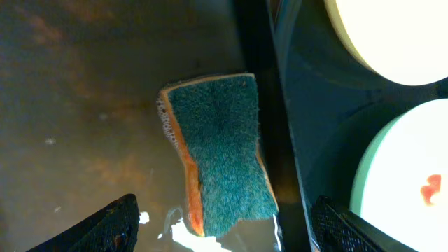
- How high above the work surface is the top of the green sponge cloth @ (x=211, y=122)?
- around 2.7 cm
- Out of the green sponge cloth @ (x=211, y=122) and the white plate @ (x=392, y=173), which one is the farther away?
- the white plate
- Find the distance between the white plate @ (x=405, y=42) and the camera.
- around 16.8 cm
